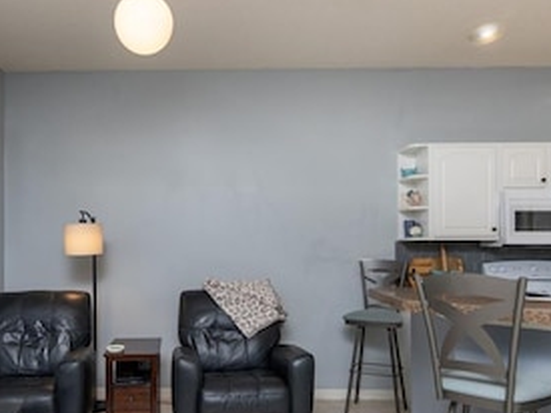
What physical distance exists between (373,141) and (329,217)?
77 cm

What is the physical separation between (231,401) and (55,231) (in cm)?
222

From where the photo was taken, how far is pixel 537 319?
195 cm

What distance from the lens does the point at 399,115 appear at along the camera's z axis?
4471 millimetres

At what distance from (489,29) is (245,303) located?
8.46 ft

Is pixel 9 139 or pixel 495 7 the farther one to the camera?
pixel 9 139

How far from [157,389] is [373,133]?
2794 millimetres

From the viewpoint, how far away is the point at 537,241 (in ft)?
13.2

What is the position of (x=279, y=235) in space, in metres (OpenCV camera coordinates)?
(0.00, 0.27, 4.26)

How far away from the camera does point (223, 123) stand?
14.0 ft

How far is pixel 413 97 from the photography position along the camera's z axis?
14.7ft

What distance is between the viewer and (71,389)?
9.12 ft

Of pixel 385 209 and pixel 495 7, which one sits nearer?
pixel 495 7

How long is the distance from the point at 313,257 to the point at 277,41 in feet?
5.85

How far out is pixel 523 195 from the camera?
13.3ft

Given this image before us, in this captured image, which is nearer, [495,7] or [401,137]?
[495,7]

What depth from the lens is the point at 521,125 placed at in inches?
179

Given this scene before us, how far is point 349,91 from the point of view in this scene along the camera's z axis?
4.43 metres

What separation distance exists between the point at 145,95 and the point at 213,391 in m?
2.58

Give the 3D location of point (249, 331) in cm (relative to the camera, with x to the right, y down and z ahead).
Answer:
(-21, 92, 346)

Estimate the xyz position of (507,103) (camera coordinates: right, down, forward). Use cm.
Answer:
(196, -86, 456)
